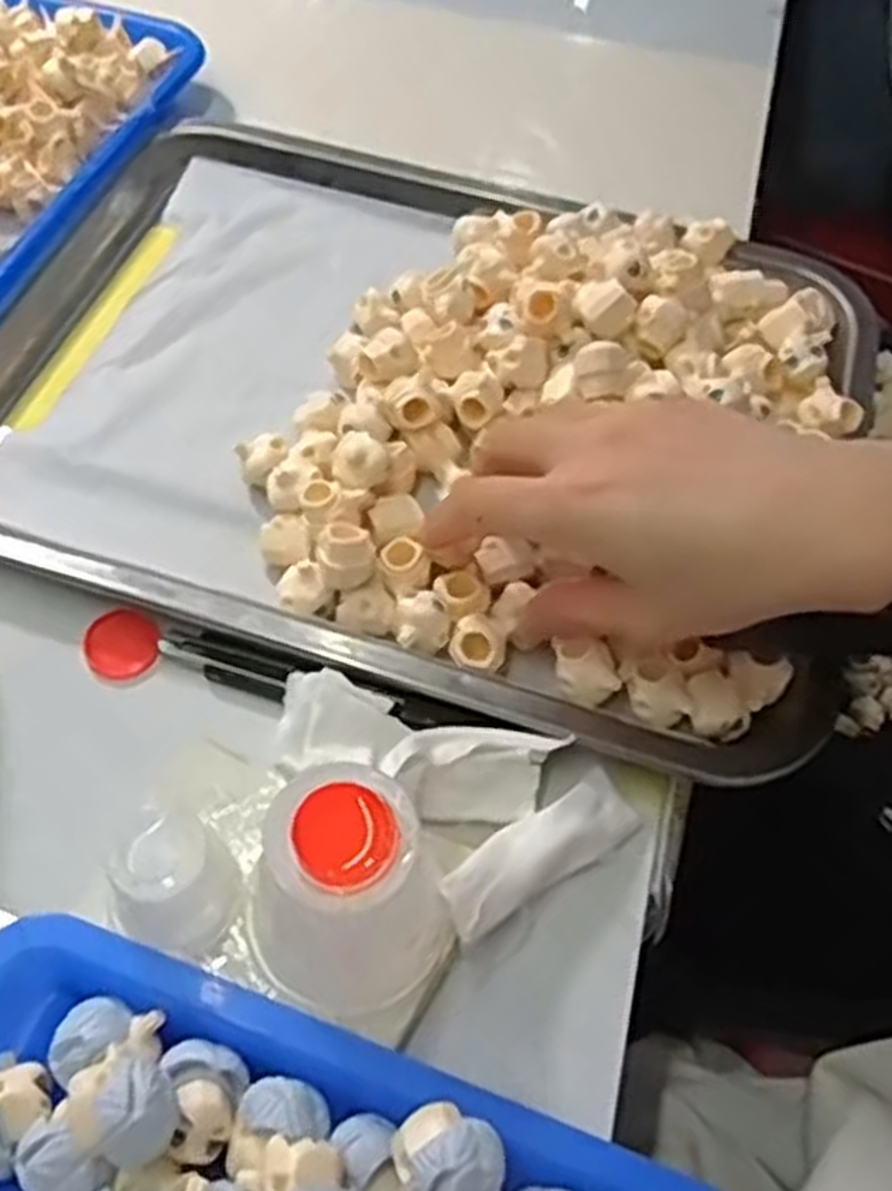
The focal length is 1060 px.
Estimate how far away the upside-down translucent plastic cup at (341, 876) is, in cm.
28.2
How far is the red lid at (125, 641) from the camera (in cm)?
36.5
